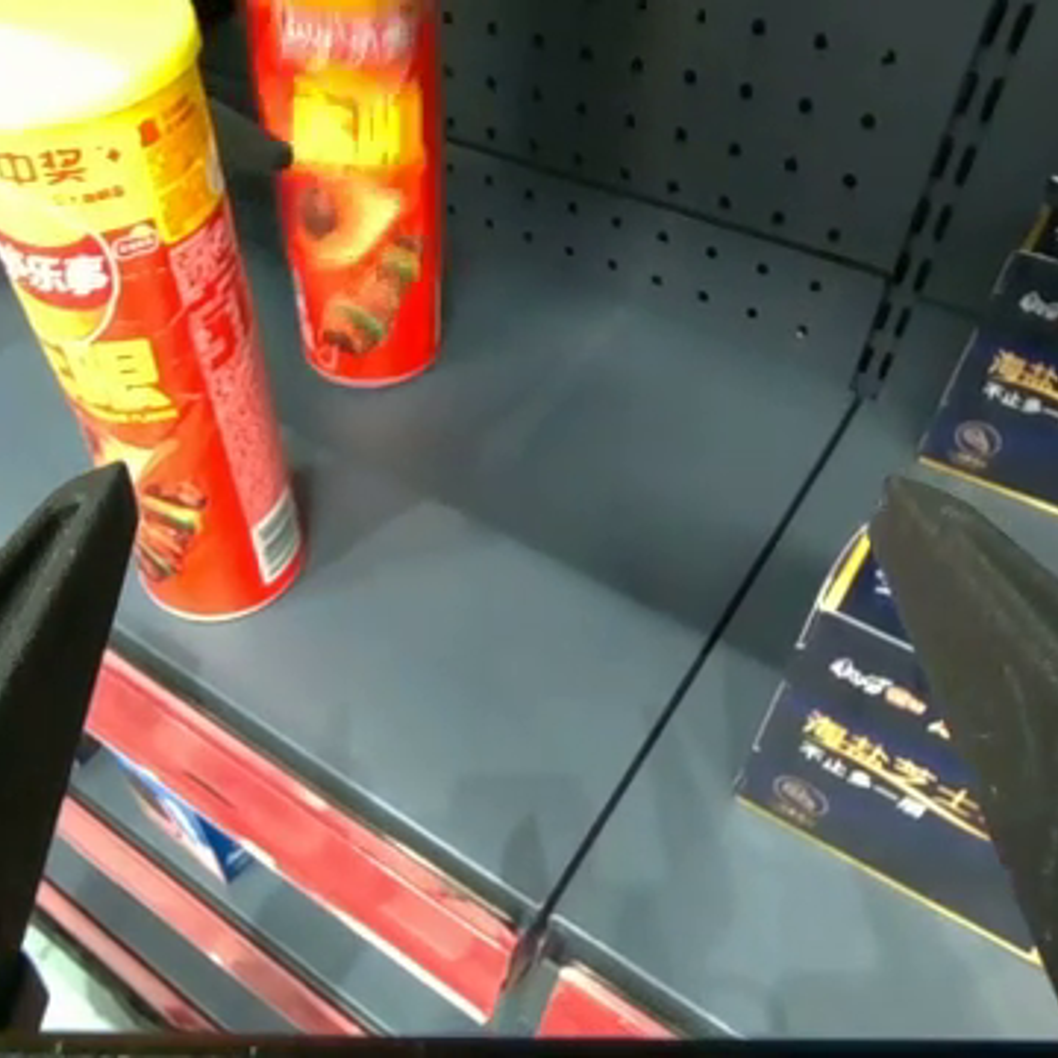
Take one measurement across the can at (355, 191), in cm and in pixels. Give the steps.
True size ≈ 6.6 cm
Opposite edges: (280, 195), (439, 187)
Size in pixels = √((439 - 280)² + (195 - 187)²) = 159 px
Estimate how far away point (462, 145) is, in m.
0.500
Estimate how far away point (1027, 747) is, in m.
0.091
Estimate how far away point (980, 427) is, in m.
0.414
